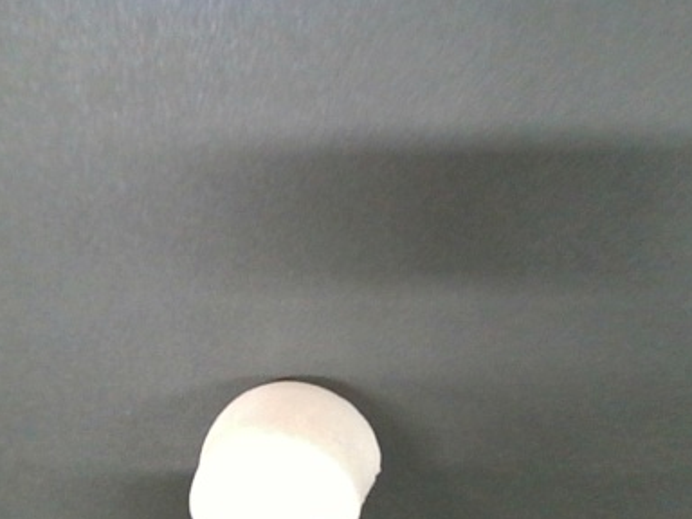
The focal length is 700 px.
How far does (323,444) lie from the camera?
142 millimetres

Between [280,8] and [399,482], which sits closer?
[280,8]

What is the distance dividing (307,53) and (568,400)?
0.10 meters

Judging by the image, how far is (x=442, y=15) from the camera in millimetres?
149

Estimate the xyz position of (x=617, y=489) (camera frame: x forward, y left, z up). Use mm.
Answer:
(171, -67, -57)

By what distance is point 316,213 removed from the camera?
15.8 centimetres

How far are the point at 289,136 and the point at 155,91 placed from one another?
3.1 cm

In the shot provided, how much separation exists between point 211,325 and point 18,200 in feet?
0.17

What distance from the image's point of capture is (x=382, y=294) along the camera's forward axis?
0.529 ft

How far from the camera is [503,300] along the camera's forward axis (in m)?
0.16

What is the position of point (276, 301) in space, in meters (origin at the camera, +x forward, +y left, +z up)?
(0.162, 0.016, -0.010)

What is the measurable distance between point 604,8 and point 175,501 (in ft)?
0.50

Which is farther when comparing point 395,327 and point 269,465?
point 395,327

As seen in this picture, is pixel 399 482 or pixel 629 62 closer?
pixel 629 62

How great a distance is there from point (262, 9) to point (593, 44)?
0.07m

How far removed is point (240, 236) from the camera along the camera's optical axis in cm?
15.9

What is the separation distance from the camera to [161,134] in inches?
6.08

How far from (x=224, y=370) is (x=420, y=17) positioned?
9.0 cm

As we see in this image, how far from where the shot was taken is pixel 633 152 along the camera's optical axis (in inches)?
6.06

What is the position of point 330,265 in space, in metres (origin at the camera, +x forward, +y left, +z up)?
(0.160, 0.004, -0.002)

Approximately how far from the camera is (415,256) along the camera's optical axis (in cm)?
15.9
